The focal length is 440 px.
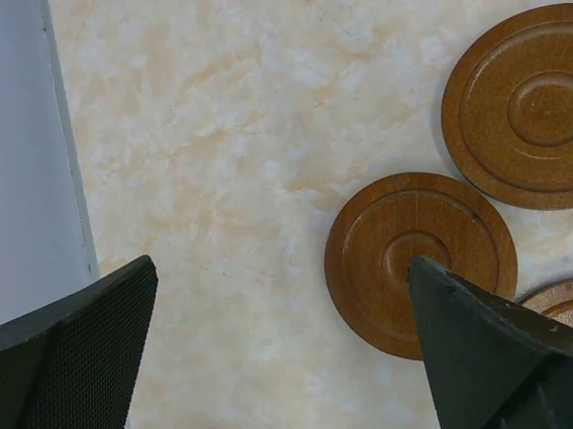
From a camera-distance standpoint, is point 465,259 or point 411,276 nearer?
point 411,276

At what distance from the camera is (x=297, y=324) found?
0.963ft

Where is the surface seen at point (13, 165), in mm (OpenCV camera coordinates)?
(-248, -45, 390)

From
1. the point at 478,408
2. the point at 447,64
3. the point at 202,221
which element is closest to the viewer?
the point at 478,408

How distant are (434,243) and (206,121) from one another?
18.6 cm

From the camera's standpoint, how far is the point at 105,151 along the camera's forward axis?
37.1 centimetres

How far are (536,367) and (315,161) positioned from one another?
229mm

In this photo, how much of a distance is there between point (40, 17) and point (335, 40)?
14.01 inches

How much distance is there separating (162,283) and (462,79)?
254mm

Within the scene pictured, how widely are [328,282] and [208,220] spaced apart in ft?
0.345

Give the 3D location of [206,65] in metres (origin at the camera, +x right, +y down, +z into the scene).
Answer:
(-0.061, -0.115, 0.332)

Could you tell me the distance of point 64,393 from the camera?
0.086 metres

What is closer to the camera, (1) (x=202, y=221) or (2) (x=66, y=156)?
(1) (x=202, y=221)

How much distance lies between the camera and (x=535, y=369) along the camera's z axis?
0.075m

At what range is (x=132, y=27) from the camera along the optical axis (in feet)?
1.195

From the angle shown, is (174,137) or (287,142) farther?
(174,137)

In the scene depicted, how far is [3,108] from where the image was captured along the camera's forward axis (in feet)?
1.295

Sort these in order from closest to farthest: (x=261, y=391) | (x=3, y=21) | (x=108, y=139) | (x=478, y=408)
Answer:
(x=478, y=408)
(x=261, y=391)
(x=108, y=139)
(x=3, y=21)

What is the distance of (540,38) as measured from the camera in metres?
0.234

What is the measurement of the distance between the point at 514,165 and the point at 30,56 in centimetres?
45.7

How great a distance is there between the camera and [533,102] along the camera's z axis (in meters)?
0.237

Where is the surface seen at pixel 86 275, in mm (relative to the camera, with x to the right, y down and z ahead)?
(-202, 61, 436)

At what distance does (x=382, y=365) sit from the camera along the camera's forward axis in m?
0.270
